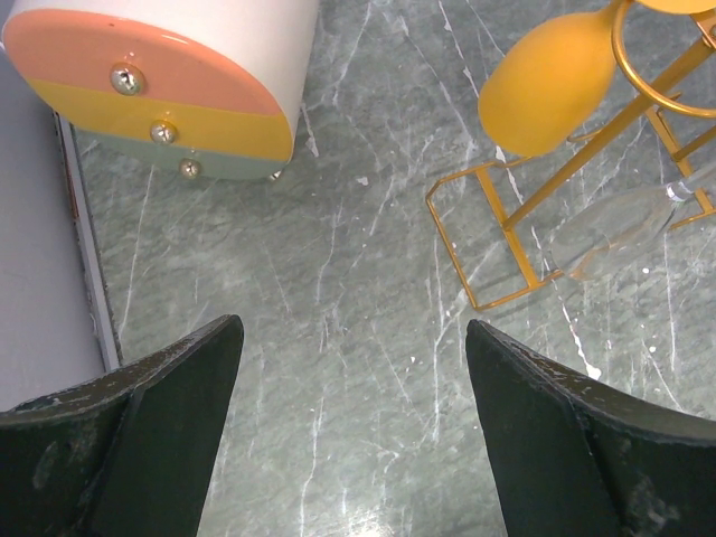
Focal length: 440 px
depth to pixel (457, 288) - 51.7 cm.
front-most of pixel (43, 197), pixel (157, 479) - Pixel (157, 479).
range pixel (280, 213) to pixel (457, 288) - 22.8 cm.
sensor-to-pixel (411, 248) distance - 52.4 cm.
